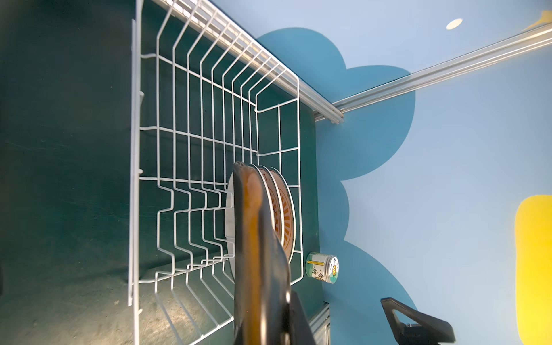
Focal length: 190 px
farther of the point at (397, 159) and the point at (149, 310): The point at (397, 159)
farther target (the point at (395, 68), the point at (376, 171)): The point at (376, 171)
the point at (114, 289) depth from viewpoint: 0.277 m
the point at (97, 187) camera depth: 0.267 m
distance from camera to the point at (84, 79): 0.259 m
